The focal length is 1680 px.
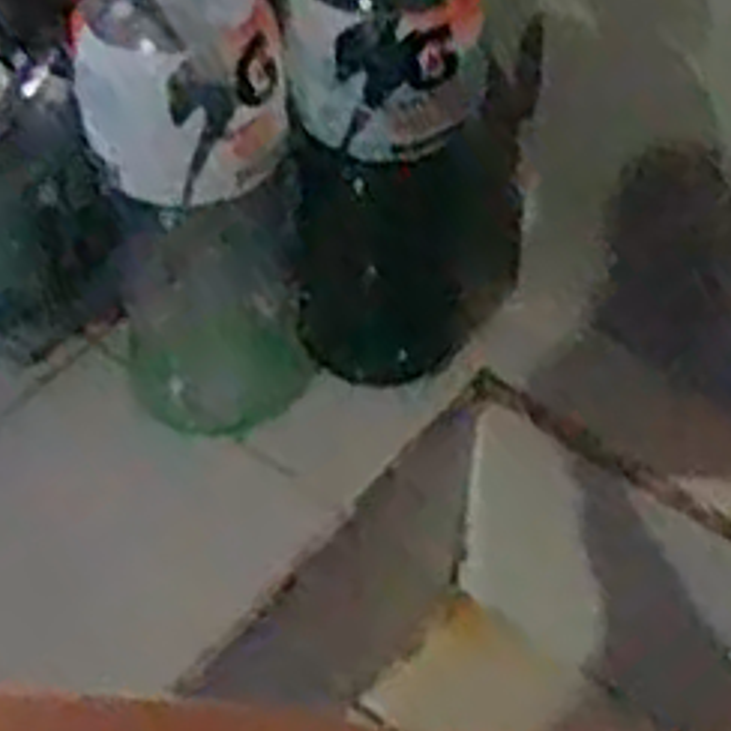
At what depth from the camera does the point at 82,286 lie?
876mm

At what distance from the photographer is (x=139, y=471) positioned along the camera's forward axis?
874 mm

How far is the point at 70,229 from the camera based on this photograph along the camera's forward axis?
87.3 cm

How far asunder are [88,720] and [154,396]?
537mm

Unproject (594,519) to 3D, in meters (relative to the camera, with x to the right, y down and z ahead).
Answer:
(0.125, 0.084, 0.911)

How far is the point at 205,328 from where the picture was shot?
0.878m

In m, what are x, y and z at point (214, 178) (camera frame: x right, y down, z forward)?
(-0.065, -0.081, 0.744)

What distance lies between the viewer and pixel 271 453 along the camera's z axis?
0.873m

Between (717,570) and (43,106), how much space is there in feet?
1.375

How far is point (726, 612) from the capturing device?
0.872 metres

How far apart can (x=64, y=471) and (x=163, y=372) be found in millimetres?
70

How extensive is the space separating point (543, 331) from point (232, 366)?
17.1 centimetres

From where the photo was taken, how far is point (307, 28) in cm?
73.6

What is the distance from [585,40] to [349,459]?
241 mm

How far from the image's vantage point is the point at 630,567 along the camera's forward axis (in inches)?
35.42

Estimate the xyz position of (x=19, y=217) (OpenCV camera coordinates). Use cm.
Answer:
(-17.4, -7.5, 87.8)

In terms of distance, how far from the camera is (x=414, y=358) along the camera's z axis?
90.6cm

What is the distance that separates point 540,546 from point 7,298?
0.354 m
